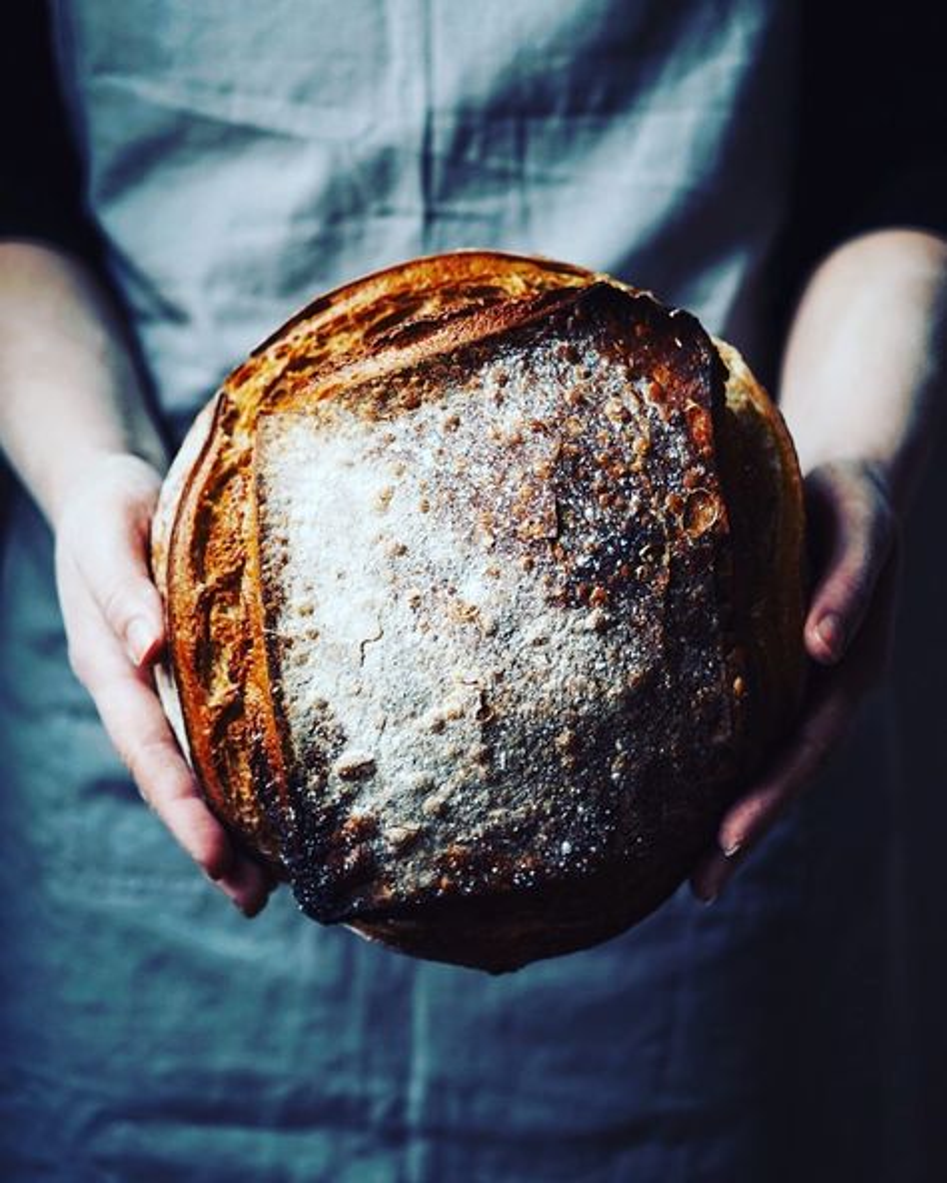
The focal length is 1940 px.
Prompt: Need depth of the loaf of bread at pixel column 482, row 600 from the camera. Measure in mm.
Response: Approx. 666 mm.

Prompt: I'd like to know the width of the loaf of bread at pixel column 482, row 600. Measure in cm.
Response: Approx. 22.6 cm.

